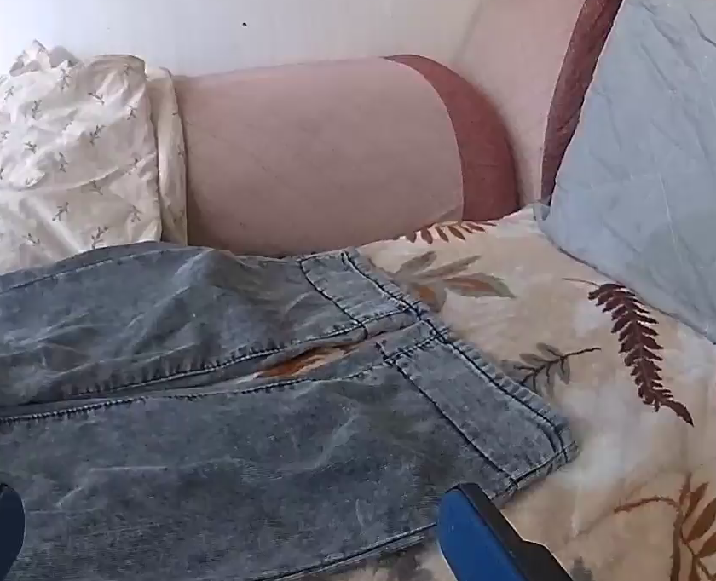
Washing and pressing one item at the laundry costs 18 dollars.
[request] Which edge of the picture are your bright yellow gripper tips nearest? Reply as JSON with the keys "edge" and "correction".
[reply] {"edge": "bottom", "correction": "The gripper tips are blue, not bright yellow."}
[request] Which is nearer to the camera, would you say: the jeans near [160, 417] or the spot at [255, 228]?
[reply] Of the jeans near [160, 417] and the spot at [255, 228], the camera is closer to the jeans near [160, 417].
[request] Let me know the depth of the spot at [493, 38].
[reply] The distance from the camera to the spot at [493, 38] comes out to 77.1 cm.
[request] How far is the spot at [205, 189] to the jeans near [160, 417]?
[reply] The Euclidean distance from the spot at [205, 189] to the jeans near [160, 417] measures 31.8 cm.
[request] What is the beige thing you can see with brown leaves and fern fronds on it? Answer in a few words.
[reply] A blanket or bedspread
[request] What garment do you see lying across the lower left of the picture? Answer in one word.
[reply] Jeans
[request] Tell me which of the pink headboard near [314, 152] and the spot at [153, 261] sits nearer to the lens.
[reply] Comparing the pink headboard near [314, 152] with the spot at [153, 261], the nearer to the camera is the spot at [153, 261].
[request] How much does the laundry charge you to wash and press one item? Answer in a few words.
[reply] 18 dollars
